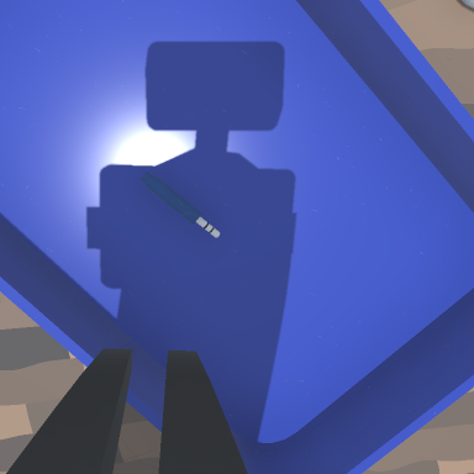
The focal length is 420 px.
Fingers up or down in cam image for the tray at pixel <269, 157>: Up.
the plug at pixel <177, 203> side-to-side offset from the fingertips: 0.005 m right.
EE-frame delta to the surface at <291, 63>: 0.058 m right, 0.080 m up, 0.122 m forward.
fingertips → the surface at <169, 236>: 0.116 m.
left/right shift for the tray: 0.050 m right.
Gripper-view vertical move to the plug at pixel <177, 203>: Up.
